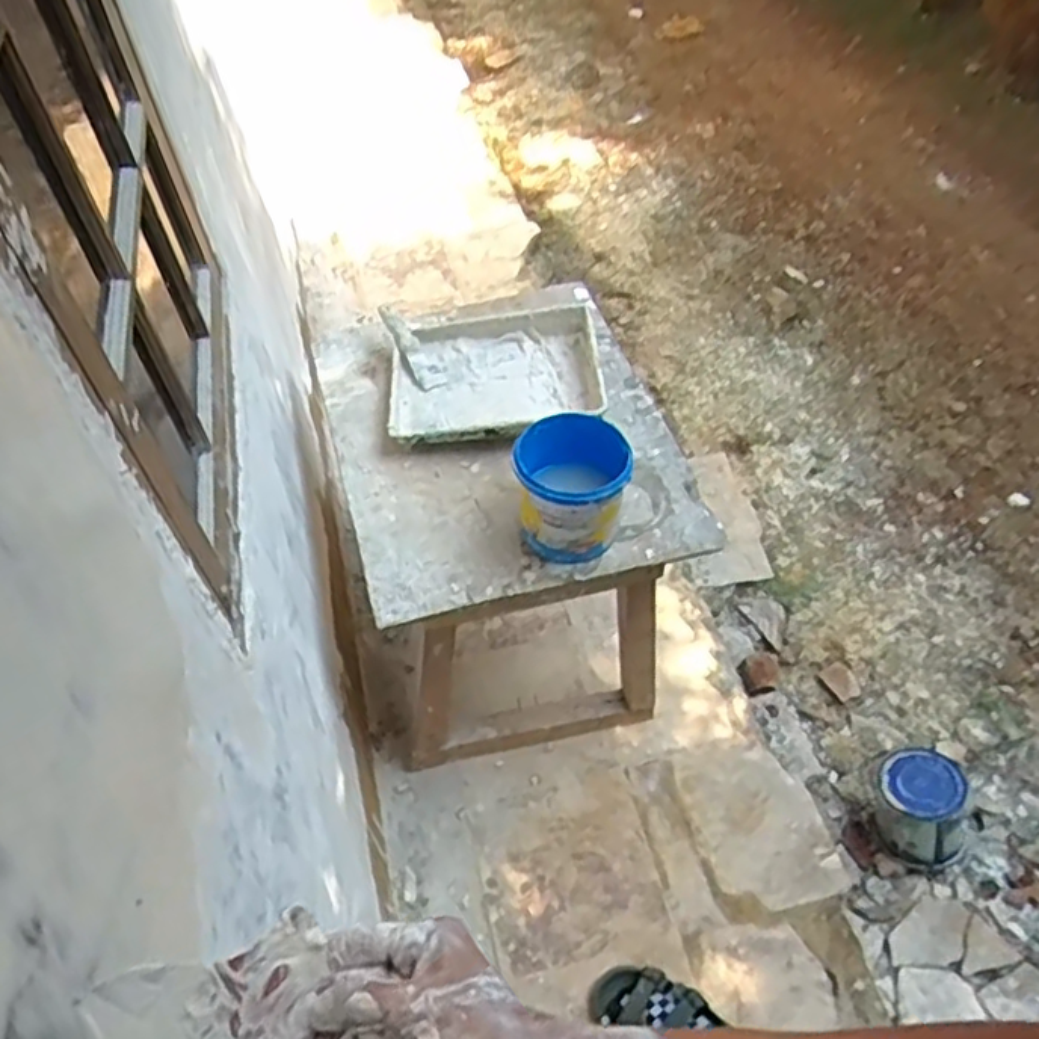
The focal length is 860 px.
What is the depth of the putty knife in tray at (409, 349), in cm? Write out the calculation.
Endpoints: (383, 306), (428, 391)
Physical size ~ 17.1 cm
Size in pixels = sqrt((428 - 383)**2 + (391 - 306)**2) = 96 px
Distance from the camera = focal length * physical size / size in pixels = 860 * 17.1 / 96 = 153.2 cm
